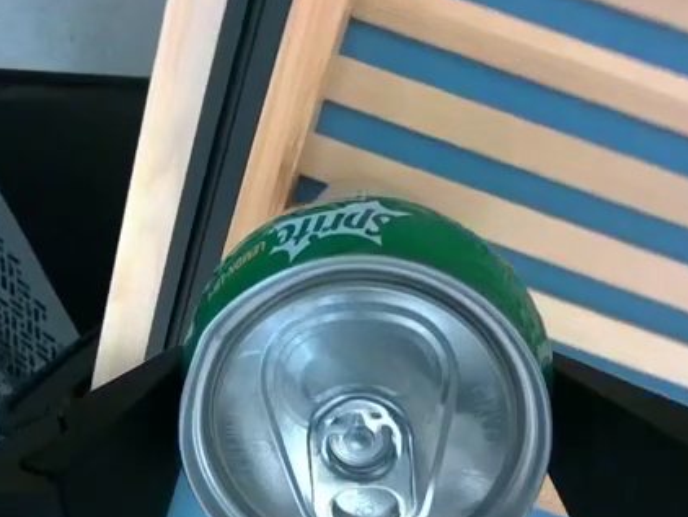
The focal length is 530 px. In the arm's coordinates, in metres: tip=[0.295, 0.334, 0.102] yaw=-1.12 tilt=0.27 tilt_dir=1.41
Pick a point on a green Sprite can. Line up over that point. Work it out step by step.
Green Sprite can: pixel (366, 387)
Spot straight below the gripper: (358, 370)
Offset right in the image ~ 0.005 m
Offset up in the image ~ 0.009 m (measured parallel to the ground, though from here the point appears below the landing spot)
Image right, in the arm's axes = (cos(yaw), sin(yaw)) = (cos(-1.12), sin(-1.12)) = (0.436, -0.900)
Image up, in the arm's axes = (-sin(yaw), cos(yaw)) = (0.900, 0.436)
Move = offset right * image right + offset up * image up = 0.005 * (0.436, -0.900) + 0.009 * (0.900, 0.436) = (0.010, -0.001) m
New position = tip + move = (0.295, 0.334) + (0.010, -0.001) = (0.305, 0.333) m
Distance to move = sqrt(0.010**2 + (-0.001)**2) = 0.010 m
Lined up already (within 0.02 m)? 0.010 < 0.02, so yes
